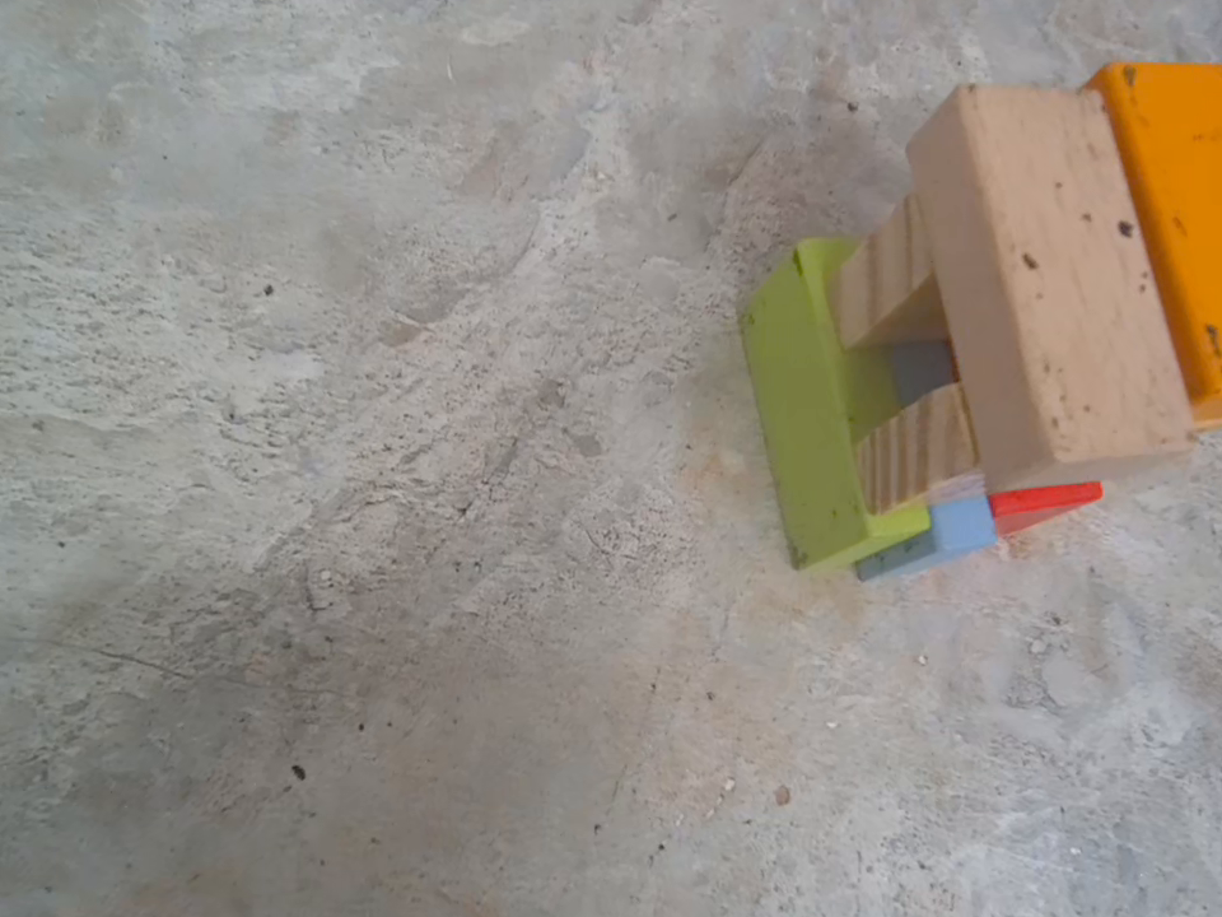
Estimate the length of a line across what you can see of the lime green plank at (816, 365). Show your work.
Physical span ~ 6.1 cm
Opposite edges: (789, 258), (865, 557)
Apparent span = sqrt((865 - 789)**2 + (557 - 258)**2) = 309 px
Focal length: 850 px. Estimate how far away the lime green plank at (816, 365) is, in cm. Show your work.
Depth = focal length * physical span / apparent span = 850 * 6.1 / 309 = 16.8 cm
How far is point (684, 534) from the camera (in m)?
0.189
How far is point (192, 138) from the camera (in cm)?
18.0
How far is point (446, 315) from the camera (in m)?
0.186
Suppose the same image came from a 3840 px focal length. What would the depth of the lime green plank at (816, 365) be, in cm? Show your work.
Depth = focal length * physical span / apparent span = 3840 * 6.1 / 309 = 75.8 cm
